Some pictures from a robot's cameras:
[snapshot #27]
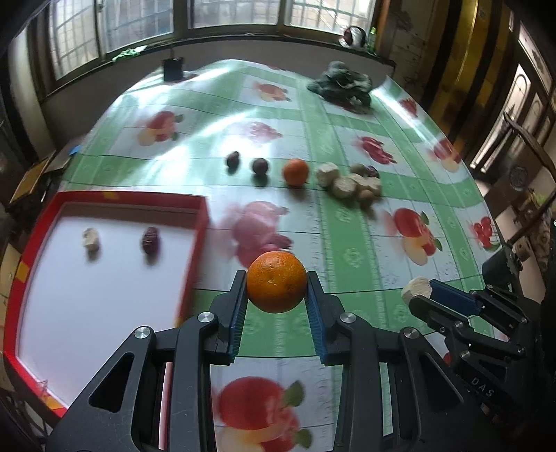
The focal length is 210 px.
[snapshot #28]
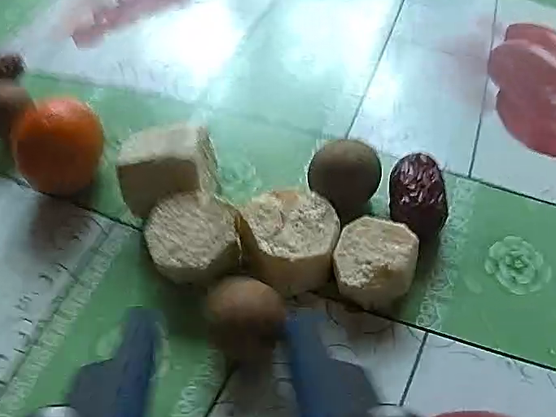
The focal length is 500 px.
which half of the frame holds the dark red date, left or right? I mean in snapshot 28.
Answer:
right
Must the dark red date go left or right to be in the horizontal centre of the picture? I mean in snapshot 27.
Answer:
right
